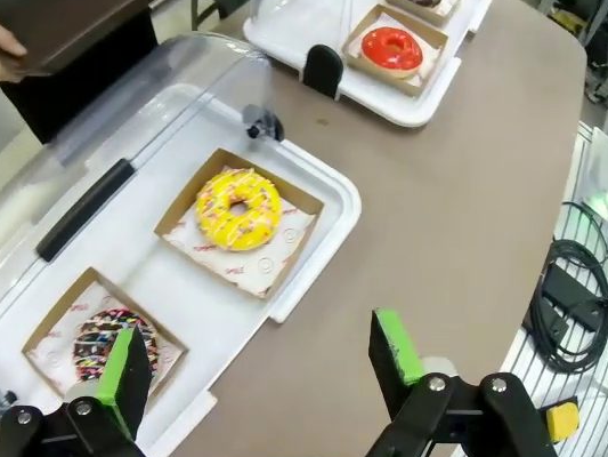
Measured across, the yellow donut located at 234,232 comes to 90 millimetres.
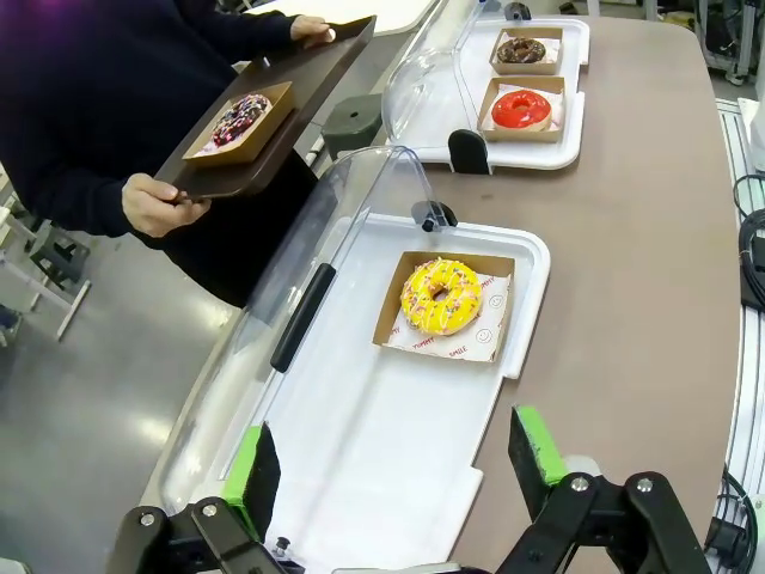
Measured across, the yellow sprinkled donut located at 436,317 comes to 93 millimetres.
